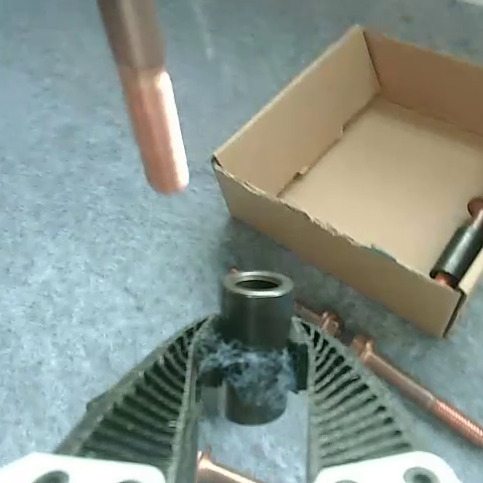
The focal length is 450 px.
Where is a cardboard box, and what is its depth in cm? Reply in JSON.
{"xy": [360, 168], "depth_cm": 30.7}
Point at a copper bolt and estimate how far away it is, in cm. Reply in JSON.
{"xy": [467, 428], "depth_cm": 20.2}
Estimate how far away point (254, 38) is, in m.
0.42
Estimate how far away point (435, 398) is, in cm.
21.0
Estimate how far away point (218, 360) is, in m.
0.11
